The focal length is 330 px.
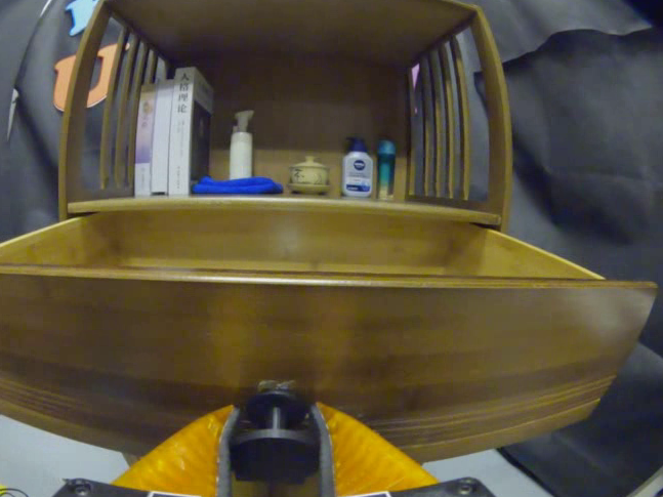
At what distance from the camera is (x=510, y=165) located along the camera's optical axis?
1.155 feet

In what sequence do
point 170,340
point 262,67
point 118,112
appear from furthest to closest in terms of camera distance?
point 262,67
point 118,112
point 170,340

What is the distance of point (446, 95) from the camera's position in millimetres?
500

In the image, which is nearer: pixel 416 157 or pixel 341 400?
pixel 341 400

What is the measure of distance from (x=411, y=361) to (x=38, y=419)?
0.256 metres

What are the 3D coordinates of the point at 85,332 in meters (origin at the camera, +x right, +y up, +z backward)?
(-0.125, -0.048, -0.130)

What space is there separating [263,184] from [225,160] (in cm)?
18.3

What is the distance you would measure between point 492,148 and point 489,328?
317 mm

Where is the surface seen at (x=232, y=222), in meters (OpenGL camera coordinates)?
(-0.123, 0.038, -0.399)

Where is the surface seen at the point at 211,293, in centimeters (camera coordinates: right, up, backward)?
(-5.2, -2.2, -13.5)

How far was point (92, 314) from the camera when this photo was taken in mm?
128

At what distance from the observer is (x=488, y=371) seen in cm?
16.7

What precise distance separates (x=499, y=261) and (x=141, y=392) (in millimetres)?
349

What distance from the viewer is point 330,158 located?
681 millimetres

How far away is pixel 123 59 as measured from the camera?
16.89 inches

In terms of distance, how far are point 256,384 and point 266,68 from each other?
2.440 feet

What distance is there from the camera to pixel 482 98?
36.51 inches

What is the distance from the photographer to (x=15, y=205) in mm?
744

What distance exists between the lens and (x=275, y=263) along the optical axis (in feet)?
1.359

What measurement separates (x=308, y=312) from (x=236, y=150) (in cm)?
56.8

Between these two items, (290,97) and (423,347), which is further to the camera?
(290,97)

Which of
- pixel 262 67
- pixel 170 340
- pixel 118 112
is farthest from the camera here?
pixel 262 67

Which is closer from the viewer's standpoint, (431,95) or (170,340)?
(170,340)
